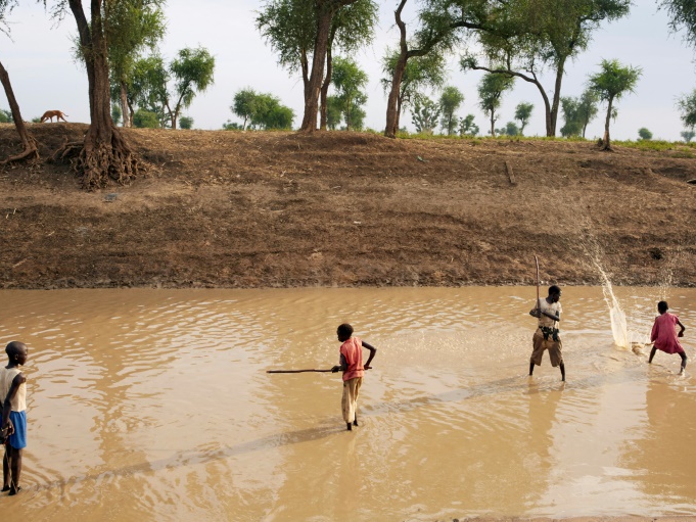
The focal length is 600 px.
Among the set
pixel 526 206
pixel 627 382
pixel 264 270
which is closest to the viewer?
pixel 627 382

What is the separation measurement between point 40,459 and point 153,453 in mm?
1171

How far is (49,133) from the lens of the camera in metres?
21.5

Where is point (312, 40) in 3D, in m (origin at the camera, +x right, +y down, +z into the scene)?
(-1.52, -9.38, 25.69)

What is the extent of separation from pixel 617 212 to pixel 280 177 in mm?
10837

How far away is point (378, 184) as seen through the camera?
20.1 m

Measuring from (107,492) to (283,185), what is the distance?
1466cm

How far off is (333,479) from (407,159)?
16858 mm

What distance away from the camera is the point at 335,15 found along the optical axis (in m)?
26.2

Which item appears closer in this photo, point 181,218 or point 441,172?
point 181,218

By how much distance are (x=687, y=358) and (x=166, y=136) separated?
19240mm

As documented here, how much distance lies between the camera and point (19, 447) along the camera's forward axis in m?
5.72

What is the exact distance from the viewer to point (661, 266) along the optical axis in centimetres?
1662

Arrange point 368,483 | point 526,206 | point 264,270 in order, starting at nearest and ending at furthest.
point 368,483 < point 264,270 < point 526,206

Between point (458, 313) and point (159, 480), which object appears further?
point (458, 313)

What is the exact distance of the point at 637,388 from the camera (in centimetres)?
860

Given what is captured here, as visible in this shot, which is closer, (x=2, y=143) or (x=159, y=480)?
(x=159, y=480)

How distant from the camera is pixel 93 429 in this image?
724 cm

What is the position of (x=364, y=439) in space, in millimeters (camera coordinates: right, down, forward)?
(189, 2058, 6952)

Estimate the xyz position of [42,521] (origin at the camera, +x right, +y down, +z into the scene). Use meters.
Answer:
(-2.68, 2.29, 5.33)

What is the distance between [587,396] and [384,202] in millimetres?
11514

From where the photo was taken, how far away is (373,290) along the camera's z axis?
15.3m

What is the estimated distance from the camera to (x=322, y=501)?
565 centimetres
